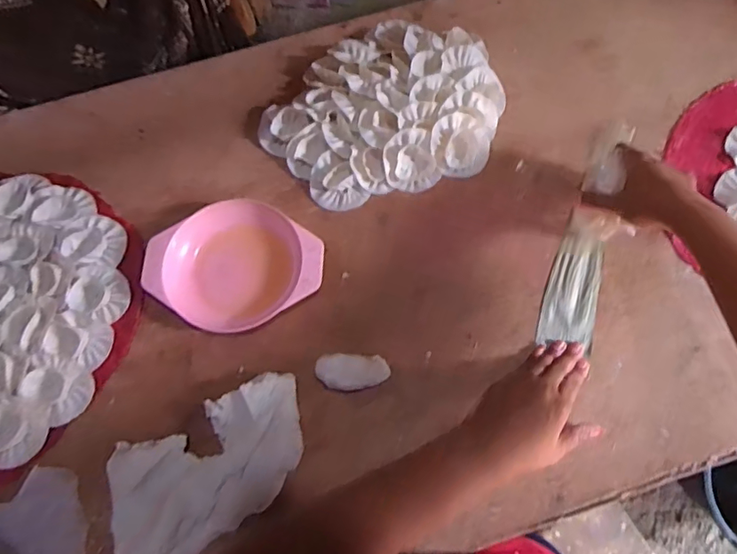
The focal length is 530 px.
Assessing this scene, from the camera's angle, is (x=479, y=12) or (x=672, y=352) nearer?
(x=672, y=352)

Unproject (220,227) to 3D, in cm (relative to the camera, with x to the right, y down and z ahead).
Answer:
(-16.2, -5.6, 60.3)

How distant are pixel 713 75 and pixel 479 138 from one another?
0.324 metres

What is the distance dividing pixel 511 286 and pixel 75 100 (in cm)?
61.1

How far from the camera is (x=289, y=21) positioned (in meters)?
0.821

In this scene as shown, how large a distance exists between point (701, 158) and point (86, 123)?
777 millimetres

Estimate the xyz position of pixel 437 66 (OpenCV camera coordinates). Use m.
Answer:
(0.086, -0.262, 0.632)

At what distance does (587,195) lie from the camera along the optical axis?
539 millimetres

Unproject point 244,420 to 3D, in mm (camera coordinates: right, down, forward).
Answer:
(-117, 137, 533)

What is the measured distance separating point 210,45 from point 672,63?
1.989 feet

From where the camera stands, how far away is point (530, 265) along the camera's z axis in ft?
1.917

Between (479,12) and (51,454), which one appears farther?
(479,12)

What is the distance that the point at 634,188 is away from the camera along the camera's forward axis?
492 millimetres

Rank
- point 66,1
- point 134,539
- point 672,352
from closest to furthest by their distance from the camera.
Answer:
point 134,539 < point 672,352 < point 66,1

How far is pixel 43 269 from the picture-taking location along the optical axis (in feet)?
2.023

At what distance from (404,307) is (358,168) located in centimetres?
17.2

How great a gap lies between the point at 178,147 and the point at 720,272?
24.15 inches

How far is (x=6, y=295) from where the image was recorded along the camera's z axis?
23.96 inches

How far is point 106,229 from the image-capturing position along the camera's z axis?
64.0 cm

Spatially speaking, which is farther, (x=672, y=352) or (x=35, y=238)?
(x=35, y=238)

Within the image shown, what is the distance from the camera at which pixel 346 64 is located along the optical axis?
645 millimetres

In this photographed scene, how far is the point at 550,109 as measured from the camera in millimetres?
633

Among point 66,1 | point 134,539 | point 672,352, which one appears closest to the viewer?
point 134,539
